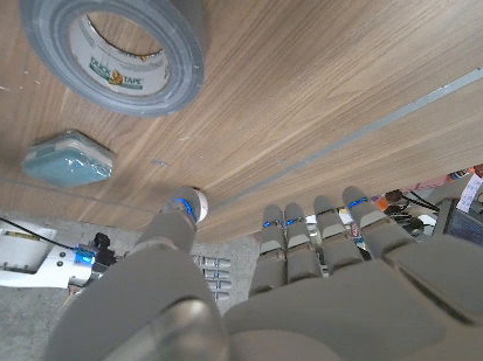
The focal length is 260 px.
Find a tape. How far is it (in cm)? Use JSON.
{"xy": [142, 85], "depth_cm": 26.1}
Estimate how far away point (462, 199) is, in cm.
59.3
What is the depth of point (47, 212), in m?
0.729
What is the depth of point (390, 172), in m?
0.513
